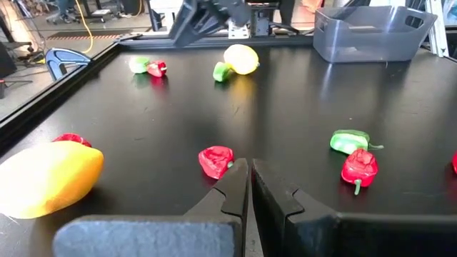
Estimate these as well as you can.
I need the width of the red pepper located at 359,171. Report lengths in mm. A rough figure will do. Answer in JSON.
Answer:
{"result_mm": 33}
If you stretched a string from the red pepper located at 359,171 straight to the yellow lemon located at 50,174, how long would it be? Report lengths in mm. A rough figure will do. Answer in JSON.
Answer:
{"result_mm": 259}
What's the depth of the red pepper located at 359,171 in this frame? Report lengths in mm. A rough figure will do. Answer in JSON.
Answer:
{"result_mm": 206}
